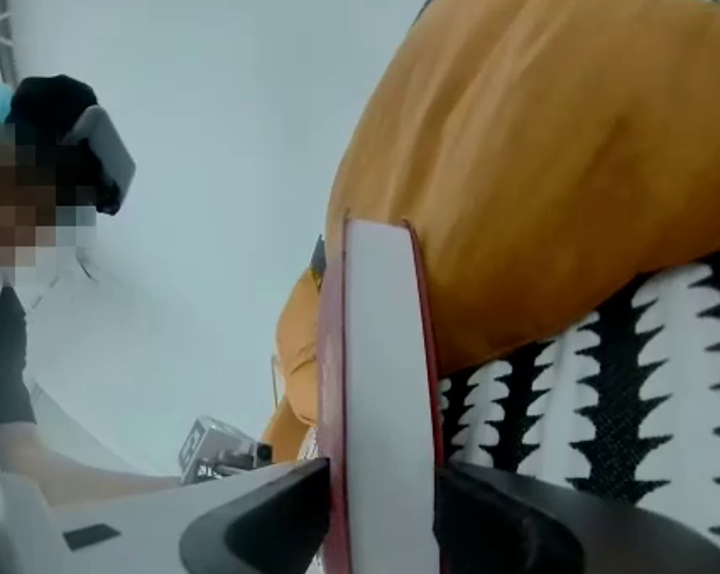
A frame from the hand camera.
How far does the camera sit from the red book? Give it in centimeters. No need to be exact. Write numbers in words. eleven centimetres
What distance is the spot at pixel (428, 532) from the camera at? Give it in centimeters. No need to be exact. Write numbers in words. six centimetres
What's the distance to the spot at pixel (398, 451) from the camera position? Give it in centimeters. No need to be exact. Write numbers in words. eight centimetres
